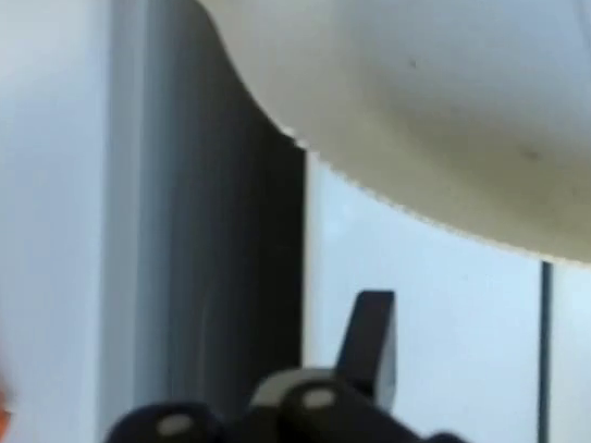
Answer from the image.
(1) Point column 134, row 442 or point column 380, row 265, farther from camera?
Solution: point column 380, row 265
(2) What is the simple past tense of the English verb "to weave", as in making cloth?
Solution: Wove
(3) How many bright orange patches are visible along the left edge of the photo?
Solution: One
(4) How much distance separates the camera from point column 284, row 420, in cm? Round it.
Solution: ~11 centimeters
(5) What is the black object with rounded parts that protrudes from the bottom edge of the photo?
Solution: Part of the gripper
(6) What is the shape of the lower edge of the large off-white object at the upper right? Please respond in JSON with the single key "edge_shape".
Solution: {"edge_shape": "curved"}
(7) closest to cam between point column 377, row 204 and point column 286, row 63?
Solution: point column 286, row 63
(8) Depth to the spot at column 452, row 78, please. I need it in cm. Round it.
Solution: ~27 centimeters
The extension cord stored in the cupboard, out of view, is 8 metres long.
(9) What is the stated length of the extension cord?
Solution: 8 metres
